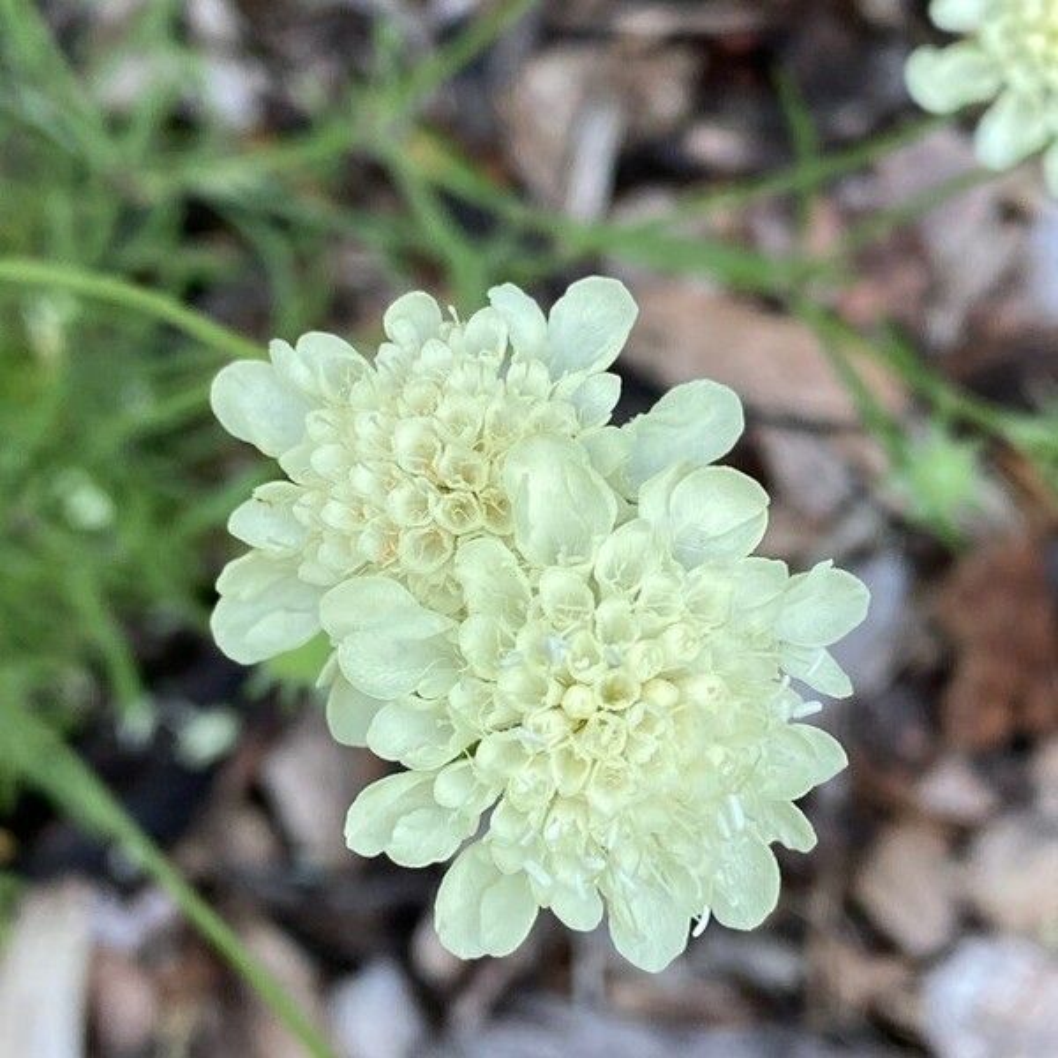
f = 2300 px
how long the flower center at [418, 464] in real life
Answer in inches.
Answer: 0.9 in
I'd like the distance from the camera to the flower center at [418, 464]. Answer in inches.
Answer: 6.2 in
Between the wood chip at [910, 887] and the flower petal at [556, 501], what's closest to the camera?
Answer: The flower petal
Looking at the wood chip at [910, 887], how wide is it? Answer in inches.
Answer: 0.4 in
